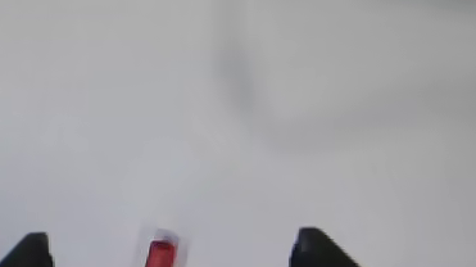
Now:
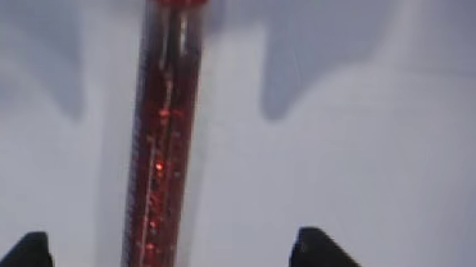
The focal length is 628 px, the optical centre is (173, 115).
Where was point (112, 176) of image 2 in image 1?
out of view
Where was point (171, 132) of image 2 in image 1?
out of view
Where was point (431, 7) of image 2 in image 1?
out of view
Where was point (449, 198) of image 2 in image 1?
out of view
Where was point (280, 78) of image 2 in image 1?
out of view
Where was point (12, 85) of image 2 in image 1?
out of view
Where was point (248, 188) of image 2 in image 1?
out of view
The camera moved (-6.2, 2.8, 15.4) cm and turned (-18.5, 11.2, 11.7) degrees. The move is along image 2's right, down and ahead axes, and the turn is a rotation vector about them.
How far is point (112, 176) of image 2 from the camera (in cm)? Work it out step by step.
Match in image 1: out of view, so can't triangulate
Depth by eye ≈ 16.9 cm
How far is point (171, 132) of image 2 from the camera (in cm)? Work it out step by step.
Match in image 1: out of view, so can't triangulate
Depth by eye ≈ 15.0 cm
